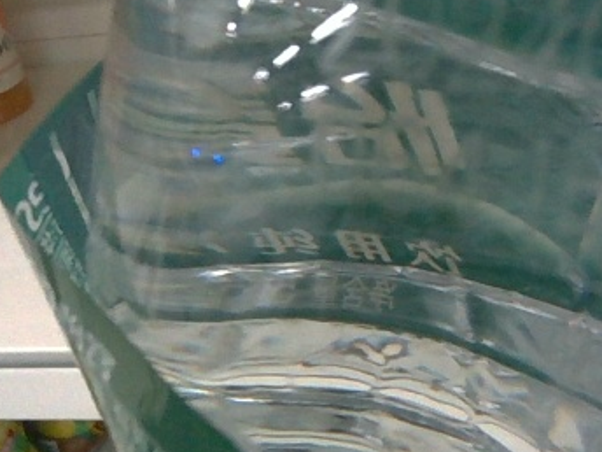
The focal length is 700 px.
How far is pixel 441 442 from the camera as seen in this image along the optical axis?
104 mm

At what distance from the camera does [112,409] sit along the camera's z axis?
0.248 feet

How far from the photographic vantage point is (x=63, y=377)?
322 mm

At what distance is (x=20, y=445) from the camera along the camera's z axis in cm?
53.6

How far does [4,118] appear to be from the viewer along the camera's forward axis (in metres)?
0.522
